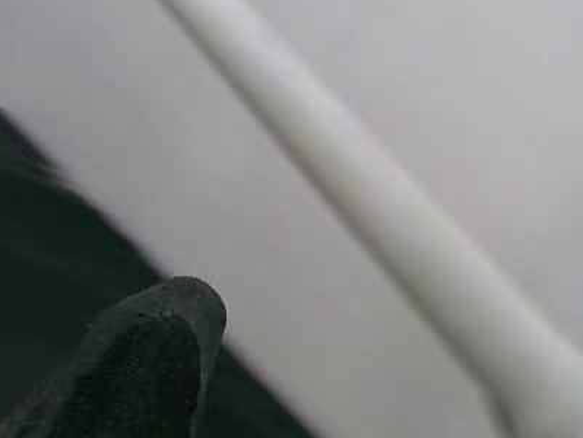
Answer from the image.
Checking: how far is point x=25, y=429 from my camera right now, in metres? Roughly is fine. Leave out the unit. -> 0.06
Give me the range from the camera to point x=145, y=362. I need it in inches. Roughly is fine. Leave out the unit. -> 3
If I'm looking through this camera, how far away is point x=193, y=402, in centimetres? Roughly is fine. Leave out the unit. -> 8
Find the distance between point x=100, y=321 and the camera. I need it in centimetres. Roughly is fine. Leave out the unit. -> 8
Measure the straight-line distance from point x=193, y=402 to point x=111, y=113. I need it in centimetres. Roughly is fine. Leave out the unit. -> 80
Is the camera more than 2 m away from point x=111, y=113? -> no
